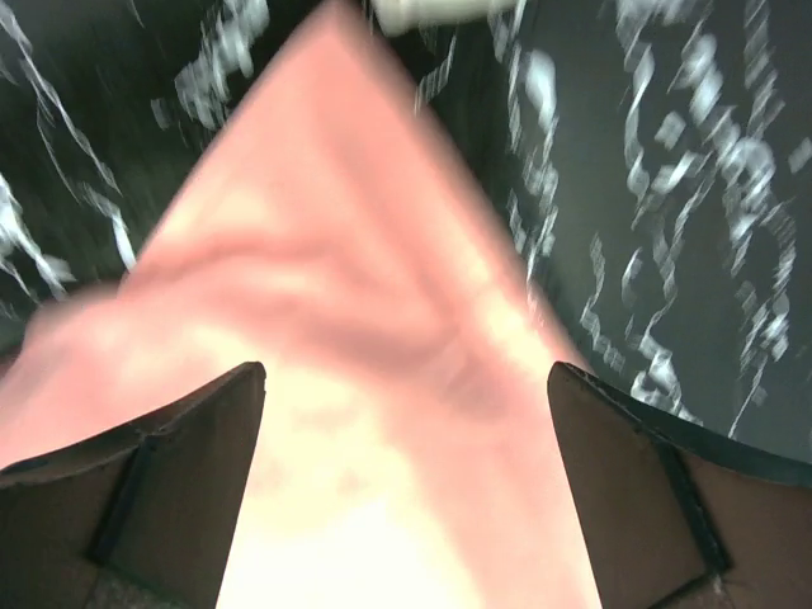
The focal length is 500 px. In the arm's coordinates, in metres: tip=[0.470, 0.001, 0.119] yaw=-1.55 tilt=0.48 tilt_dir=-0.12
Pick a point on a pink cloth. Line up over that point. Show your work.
Pink cloth: at (331, 250)
Spot straight below the gripper: (392, 269)
Gap right in the picture ≈ -0.029 m
Gap up in the picture ≈ 0.011 m
Picture right, in the arm's axes = (cos(yaw), sin(yaw)) = (cos(-1.55), sin(-1.55)) = (0.021, -1.000)
Picture up, in the arm's axes = (-sin(yaw), cos(yaw)) = (1.000, 0.021)
Move = gap right * picture right + gap up * picture up = -0.029 * (0.021, -1.000) + 0.011 * (1.000, 0.021) = (0.010, 0.029) m
New position = tip + move = (0.470, 0.001) + (0.010, 0.029) = (0.480, 0.030) m
Length of the move = sqrt(0.010^2 + 0.029^2) = 0.031 m
Already lined up (within 0.02 m)? 0.031 >= 0.02, so no
